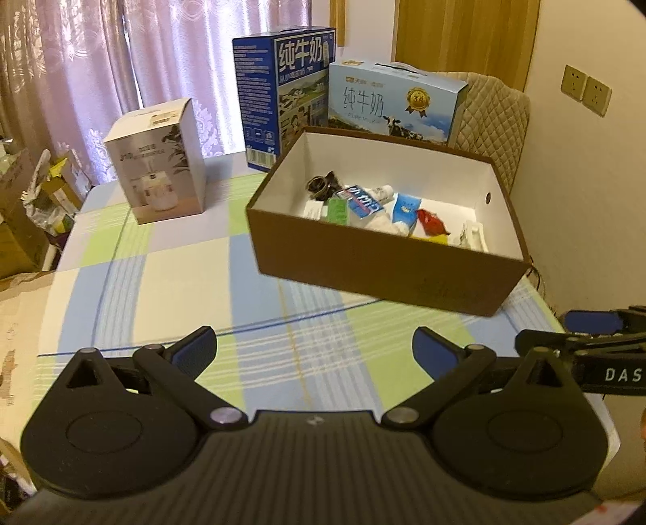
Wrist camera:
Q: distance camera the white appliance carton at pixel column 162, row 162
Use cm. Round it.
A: Looking through the camera, the white appliance carton at pixel column 162, row 162 is about 42 cm away.
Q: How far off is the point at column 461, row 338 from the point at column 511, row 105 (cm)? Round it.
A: The actual distance between the point at column 511, row 105 and the point at column 461, row 338 is close to 75 cm.
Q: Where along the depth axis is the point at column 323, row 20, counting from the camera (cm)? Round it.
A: Measured from the camera, the point at column 323, row 20 is 95 cm away.
